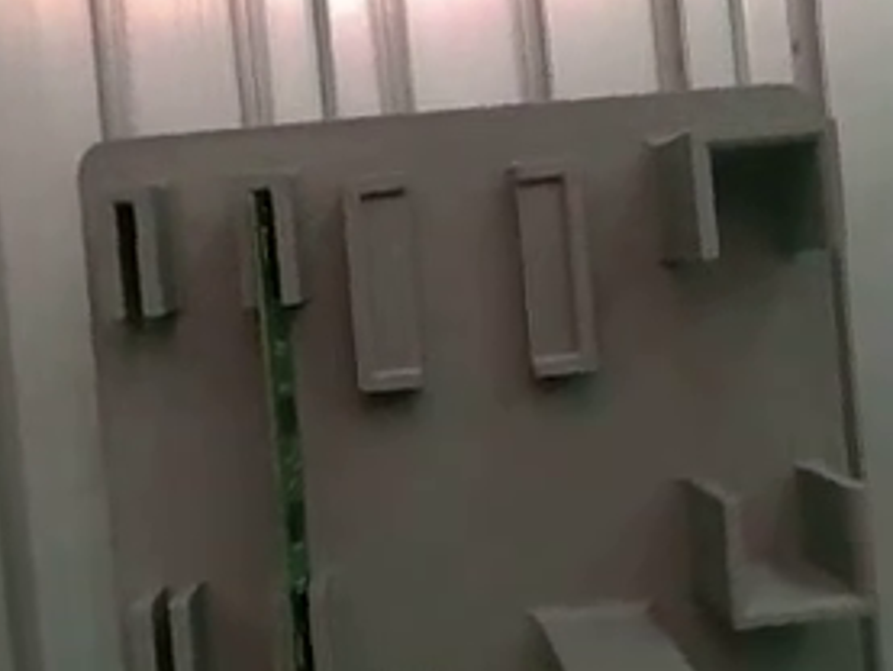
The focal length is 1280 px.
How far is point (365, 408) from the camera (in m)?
0.356
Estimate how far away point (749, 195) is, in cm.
36.0
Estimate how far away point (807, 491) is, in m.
0.351
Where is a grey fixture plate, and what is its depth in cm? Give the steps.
Pixel: (565, 337)
Edge pixels: (114, 531), (846, 467)
Span in the image = √((846 − 114)² + (531 − 467)²) = 735 px
True span ≈ 20.6 cm
Distance = focal length × true span ÷ span in the image = 1280 × 20.6 ÷ 735 = 35.9 cm
